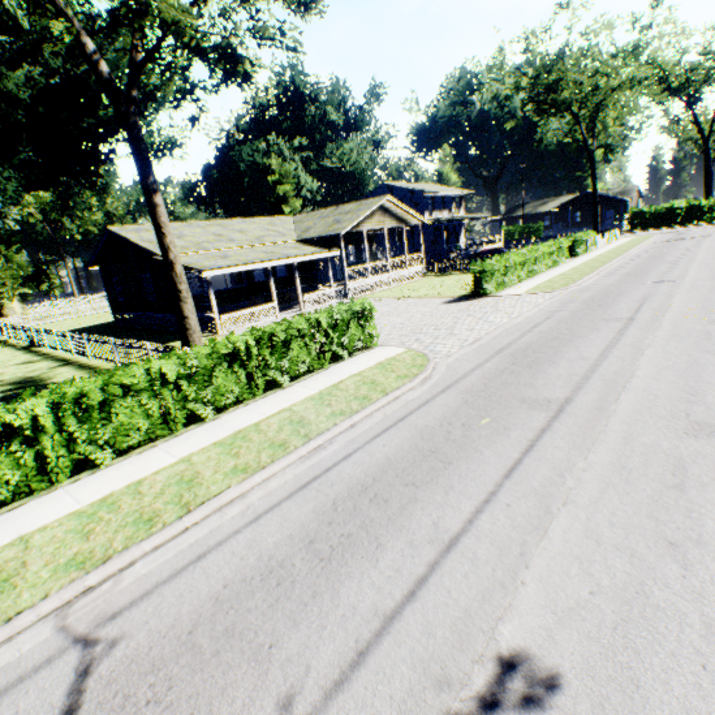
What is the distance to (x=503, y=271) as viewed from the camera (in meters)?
23.8

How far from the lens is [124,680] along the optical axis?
415cm

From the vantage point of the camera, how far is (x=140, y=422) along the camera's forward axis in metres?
9.04

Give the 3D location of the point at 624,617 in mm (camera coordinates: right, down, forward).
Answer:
(2574, 2507, 4164)

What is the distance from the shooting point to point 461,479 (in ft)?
21.9

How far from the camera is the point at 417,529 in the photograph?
18.7 feet

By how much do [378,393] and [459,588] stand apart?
5986 millimetres

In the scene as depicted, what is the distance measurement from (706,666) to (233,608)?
452 centimetres

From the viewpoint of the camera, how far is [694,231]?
45502 mm

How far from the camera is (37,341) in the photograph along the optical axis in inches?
1027

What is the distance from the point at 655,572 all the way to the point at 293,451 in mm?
5651

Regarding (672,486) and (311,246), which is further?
(311,246)

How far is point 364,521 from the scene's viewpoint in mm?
6001

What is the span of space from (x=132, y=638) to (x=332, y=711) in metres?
2.44

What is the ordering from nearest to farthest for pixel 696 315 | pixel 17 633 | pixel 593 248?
pixel 17 633, pixel 696 315, pixel 593 248

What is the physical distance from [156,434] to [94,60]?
10969 mm

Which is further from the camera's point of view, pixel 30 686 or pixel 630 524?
pixel 630 524

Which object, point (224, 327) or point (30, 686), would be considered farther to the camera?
point (224, 327)

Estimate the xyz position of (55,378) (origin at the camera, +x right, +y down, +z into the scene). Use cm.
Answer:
(-1258, 84, 1710)

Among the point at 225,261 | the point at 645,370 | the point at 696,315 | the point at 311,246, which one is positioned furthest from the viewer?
the point at 311,246

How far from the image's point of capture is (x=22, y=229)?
6902 centimetres

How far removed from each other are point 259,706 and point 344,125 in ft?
232

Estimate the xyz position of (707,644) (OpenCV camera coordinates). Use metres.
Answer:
(3.10, 2.53, 3.84)
